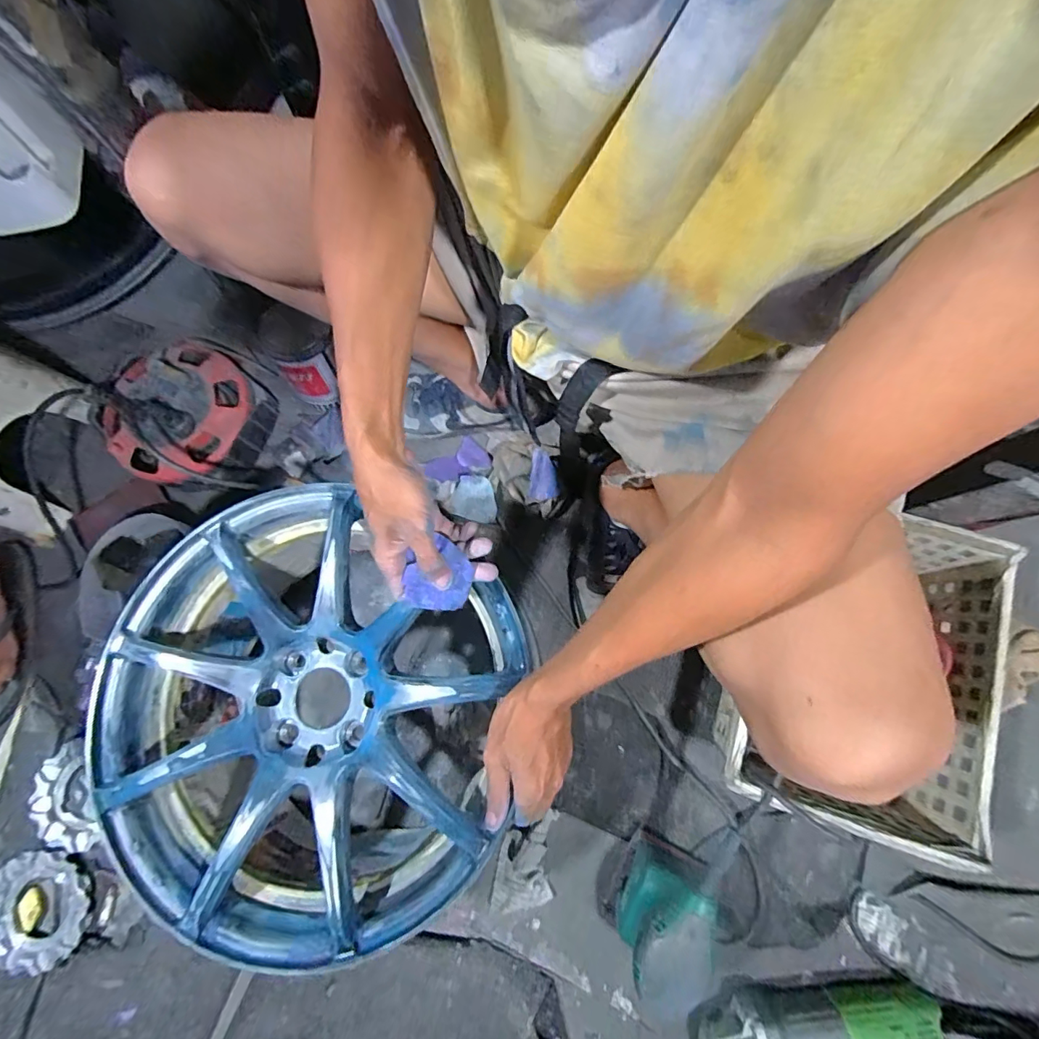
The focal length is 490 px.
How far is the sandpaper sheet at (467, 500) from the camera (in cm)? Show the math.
Edge pixels: (444, 505), (497, 505)
Physical size ≈ 7.5 cm
Size in the image = 497 - 444 = 53 px
Depth = focal length × physical size / size in the image = 490 × 7.5 / 53 = 69.3 cm
